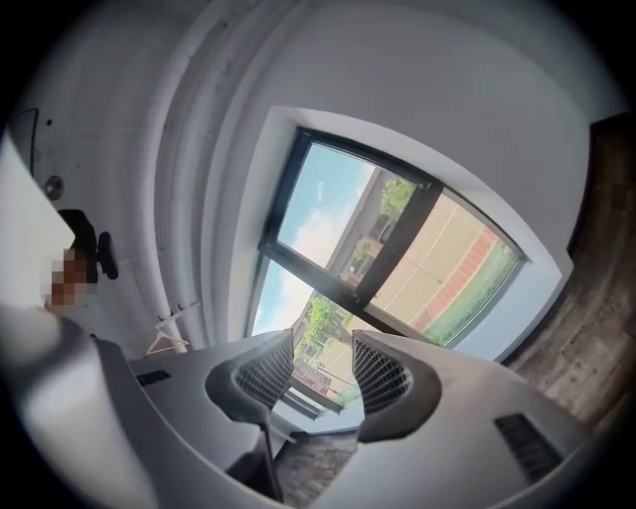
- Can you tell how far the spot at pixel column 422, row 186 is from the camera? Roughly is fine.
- Around 25 inches.
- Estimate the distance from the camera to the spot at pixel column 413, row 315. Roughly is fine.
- Around 35 inches.
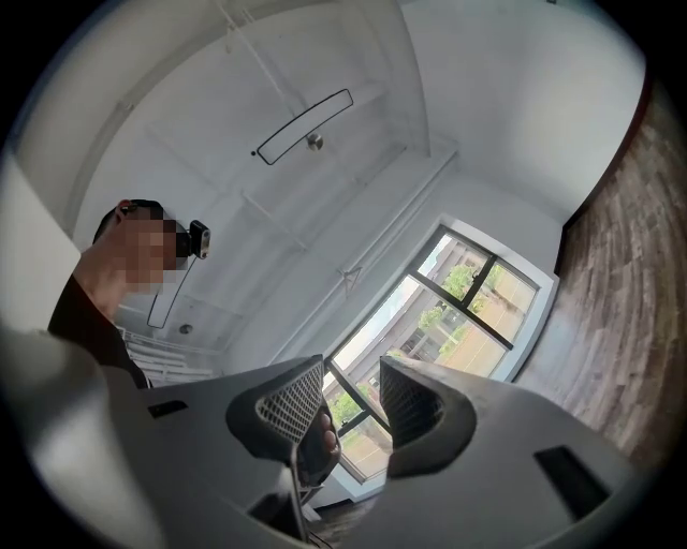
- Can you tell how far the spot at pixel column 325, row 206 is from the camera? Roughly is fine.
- Around 88 inches.
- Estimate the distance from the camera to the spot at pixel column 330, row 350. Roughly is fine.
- Around 73 inches.
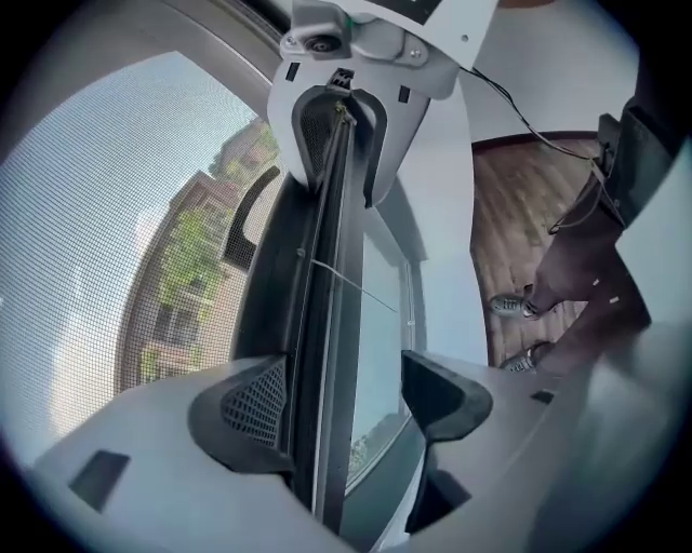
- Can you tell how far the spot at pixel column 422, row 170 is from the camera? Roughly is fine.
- Around 17 inches.
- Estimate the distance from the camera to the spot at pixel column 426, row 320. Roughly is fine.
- Around 32 inches.
